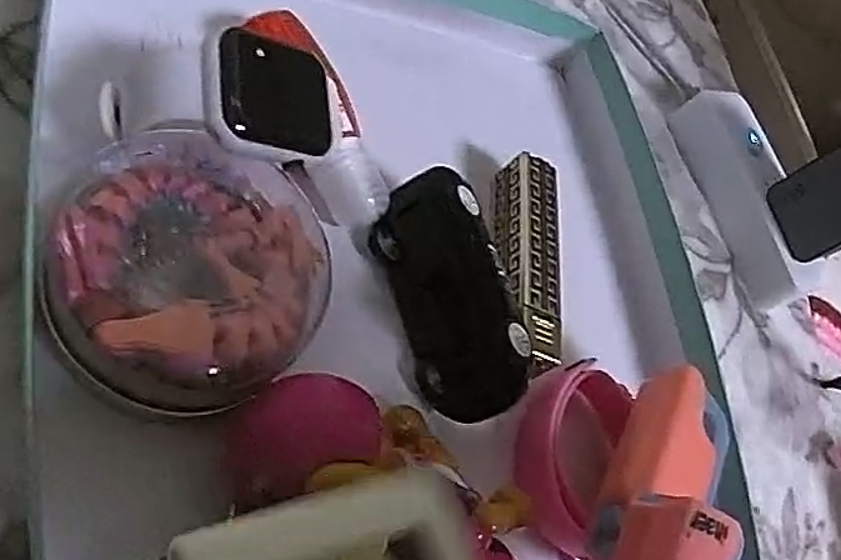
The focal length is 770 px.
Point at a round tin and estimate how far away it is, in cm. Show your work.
Pixel: (184, 288)
Edges: (56, 209), (309, 342)
Size in pixels = √((309 - 56)² + (342 - 209)²) = 286 px
Physical size ≈ 6.8 cm
Depth = focal length · physical size / size in pixels = 770 · 6.8 / 286 = 18.3 cm
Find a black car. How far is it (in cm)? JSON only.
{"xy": [446, 300], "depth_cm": 21.8}
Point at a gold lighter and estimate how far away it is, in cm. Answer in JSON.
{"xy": [536, 250], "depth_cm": 24.0}
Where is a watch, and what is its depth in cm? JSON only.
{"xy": [278, 100], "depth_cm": 18.0}
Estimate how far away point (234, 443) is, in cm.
17.3
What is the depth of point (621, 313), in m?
0.28
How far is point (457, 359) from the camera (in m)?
0.22
